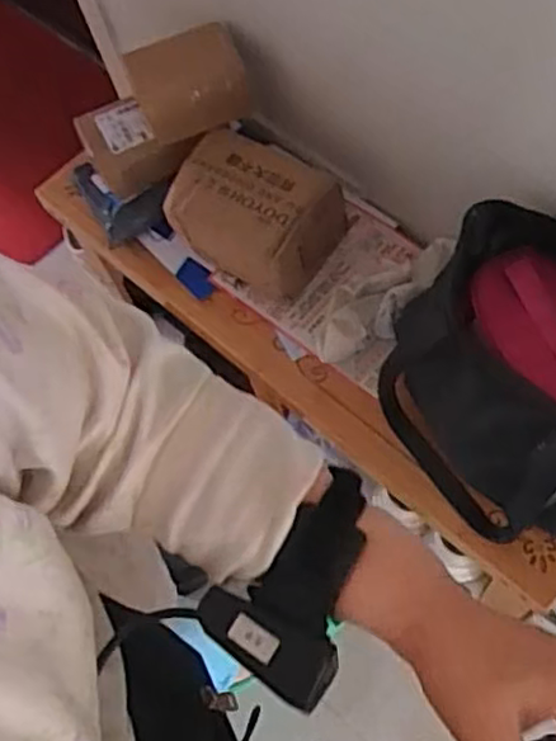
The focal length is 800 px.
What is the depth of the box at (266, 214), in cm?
100.3
